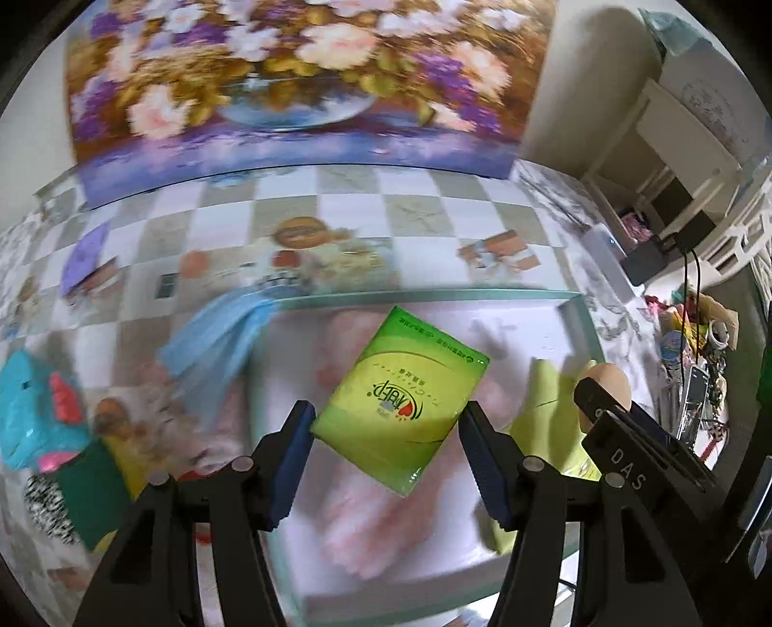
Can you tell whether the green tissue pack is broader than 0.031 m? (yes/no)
Yes.
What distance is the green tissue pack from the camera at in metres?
0.109 m.
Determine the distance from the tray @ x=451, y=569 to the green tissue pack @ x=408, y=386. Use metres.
0.171 m.
